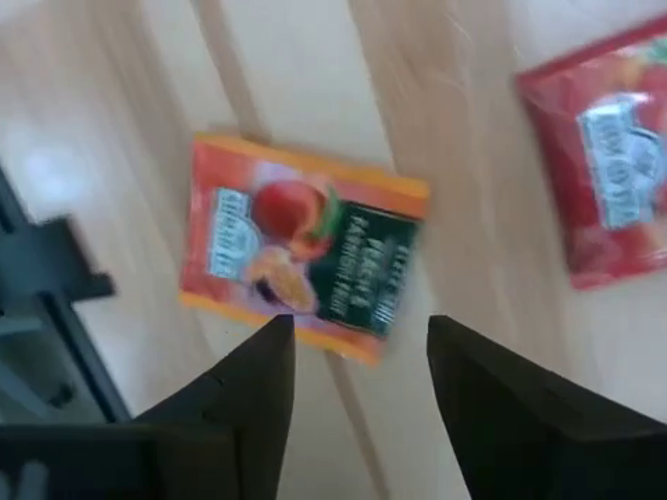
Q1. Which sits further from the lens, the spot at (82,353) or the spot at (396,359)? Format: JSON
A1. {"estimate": "spot at (82,353)"}

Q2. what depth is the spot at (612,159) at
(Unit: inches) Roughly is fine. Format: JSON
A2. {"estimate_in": 5}

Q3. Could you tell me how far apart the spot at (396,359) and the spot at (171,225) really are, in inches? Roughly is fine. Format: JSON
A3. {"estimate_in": 4}

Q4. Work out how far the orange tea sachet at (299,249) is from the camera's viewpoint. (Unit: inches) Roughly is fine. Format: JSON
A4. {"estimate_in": 6}

